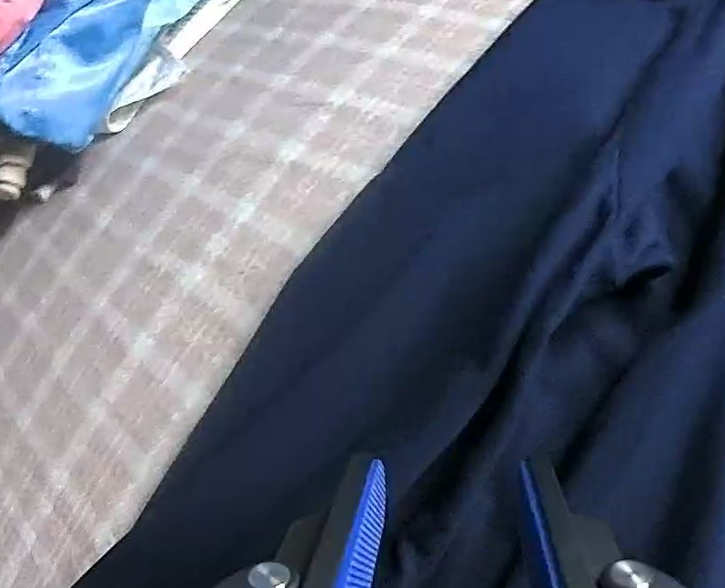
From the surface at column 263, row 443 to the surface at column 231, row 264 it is 90 mm.
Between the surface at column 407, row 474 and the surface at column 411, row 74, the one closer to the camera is the surface at column 407, row 474.
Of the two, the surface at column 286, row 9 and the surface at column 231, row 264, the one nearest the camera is the surface at column 231, row 264.
